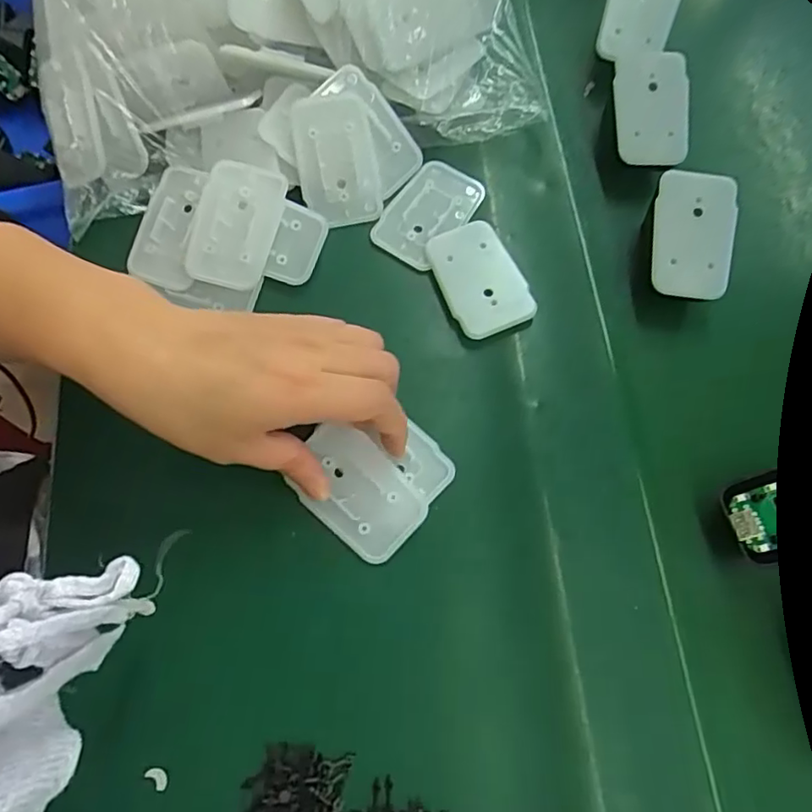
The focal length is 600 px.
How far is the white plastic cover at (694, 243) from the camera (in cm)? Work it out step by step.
Edges: (692, 171), (692, 300)
Actual span ≈ 6.8 cm
Apparent span = 300 - 171 = 129 px
Depth = focal length · actual span / apparent span = 600 · 6.8 / 129 = 31.6 cm
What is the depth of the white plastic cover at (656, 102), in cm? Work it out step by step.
Edges: (650, 51), (650, 166)
Actual span ≈ 6.8 cm
Apparent span = 166 - 51 = 115 px
Depth = focal length · actual span / apparent span = 600 · 6.8 / 115 = 35.5 cm
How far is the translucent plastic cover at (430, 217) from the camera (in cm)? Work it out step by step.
Edges: (462, 172), (392, 256)
Actual span ≈ 6.3 cm
Apparent span = √((462 - 392)² + (256 - 172)²) = 109 px
Depth = focal length · actual span / apparent span = 600 · 6.3 / 109 = 34.7 cm
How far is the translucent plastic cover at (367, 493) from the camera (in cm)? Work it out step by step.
Edges: (306, 442), (409, 537)
Actual span ≈ 6.9 cm
Apparent span = √((409 - 306)² + (537 - 442)²) = 140 px
Depth = focal length · actual span / apparent span = 600 · 6.9 / 140 = 29.6 cm
